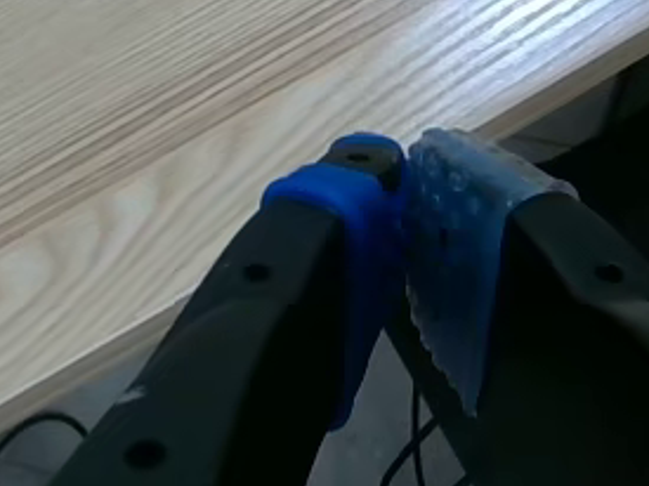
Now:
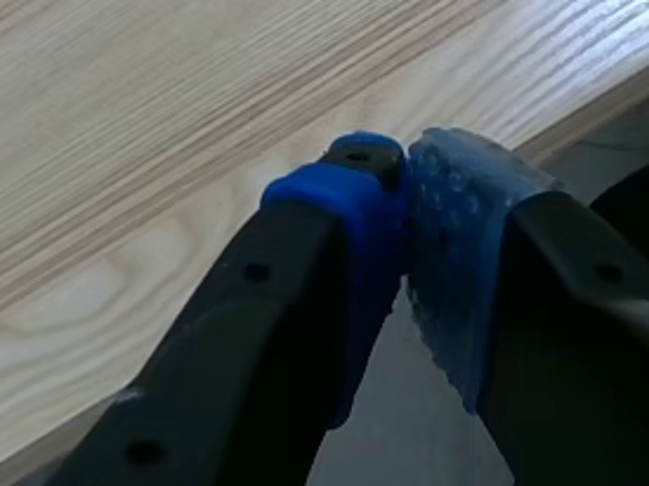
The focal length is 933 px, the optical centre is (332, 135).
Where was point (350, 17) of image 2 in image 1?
[226, 38]
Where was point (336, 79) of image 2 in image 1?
[209, 101]
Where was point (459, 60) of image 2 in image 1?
[333, 88]
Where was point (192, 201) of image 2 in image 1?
[56, 224]
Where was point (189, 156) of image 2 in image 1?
[55, 176]
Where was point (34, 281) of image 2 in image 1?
out of view
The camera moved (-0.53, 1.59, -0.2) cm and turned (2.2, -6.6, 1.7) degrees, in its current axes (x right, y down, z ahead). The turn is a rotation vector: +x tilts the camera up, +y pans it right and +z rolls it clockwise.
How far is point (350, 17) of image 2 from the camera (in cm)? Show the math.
Same point in image 1: (226, 38)
Lens distortion: small
Corrected for the turn = (226, 38) rotated by (-2.2, 6.6, -1.7) degrees = (332, 76)
Disparity in y = 76 - 17 = 59 px
Pixels from centre = 76 - 135 = -59 px
Depth = (focal length * move down - pixels from centre * move ahead) / disparity = (933 * 1.59 - (-59) * (-0.2)) / 59 = (1483.47 - 11.8) / 59 = 1471.67 / 59 = 24.9 cm
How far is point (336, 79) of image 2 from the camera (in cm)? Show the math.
Same point in image 1: (209, 101)
Lens distortion: small
Corrected for the turn = (209, 101) rotated by (-2.2, 6.6, -1.7) degrees = (317, 139)
Disparity in y = 139 - 79 = 60 px
Pixels from centre = 139 - 135 = 4 px
Depth = (focal length * move down - pixels from centre * move ahead) / disparity = (933 * 1.59 - 4 * (-0.2)) / 60 = (1483.47 - (-0.8)) / 60 = 1484.27 / 60 = 24.7 cm
